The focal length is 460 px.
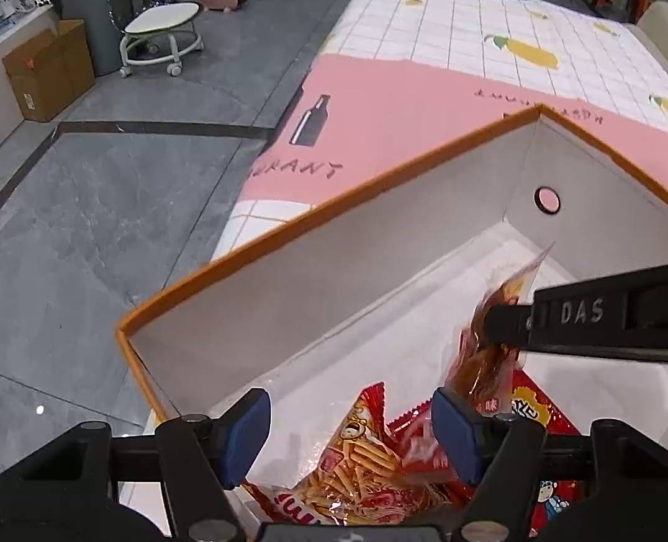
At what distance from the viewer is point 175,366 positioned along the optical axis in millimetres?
211

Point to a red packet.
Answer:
(541, 407)

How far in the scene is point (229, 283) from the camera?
20.0 centimetres

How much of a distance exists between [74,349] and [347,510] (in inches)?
28.65

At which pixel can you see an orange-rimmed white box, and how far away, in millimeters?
(349, 271), 262 millimeters

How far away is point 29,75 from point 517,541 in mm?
1561

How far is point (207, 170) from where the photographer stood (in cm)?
103.6

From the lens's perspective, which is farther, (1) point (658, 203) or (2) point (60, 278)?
(2) point (60, 278)

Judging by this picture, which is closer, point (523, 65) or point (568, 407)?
point (568, 407)

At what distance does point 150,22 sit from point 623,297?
1.57 meters

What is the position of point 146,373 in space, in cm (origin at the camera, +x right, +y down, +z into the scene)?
(-7.9, 4.2, 18.1)

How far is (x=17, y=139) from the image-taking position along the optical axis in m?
1.18

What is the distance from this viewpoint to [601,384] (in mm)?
274

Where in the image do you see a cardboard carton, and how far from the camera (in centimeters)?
(51, 69), 115.8 centimeters

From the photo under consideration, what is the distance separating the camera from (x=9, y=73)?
1.11 m

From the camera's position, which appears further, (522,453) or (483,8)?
(483,8)

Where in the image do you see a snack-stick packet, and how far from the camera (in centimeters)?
[361,469], 20.0 centimeters

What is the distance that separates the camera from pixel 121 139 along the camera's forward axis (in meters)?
1.13

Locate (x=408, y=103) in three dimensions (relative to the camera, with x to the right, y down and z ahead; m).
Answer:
(0.081, -0.184, 0.483)

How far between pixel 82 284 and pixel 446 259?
0.76m

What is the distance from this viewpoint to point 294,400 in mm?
270
